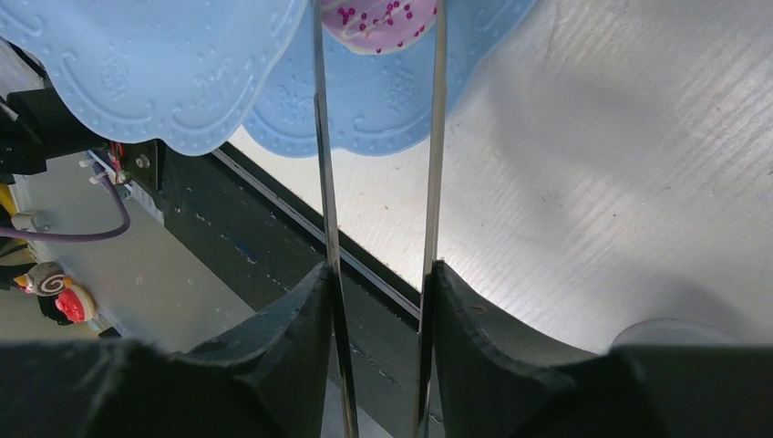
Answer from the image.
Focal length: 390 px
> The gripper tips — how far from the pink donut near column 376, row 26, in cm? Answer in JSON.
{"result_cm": 11.2}
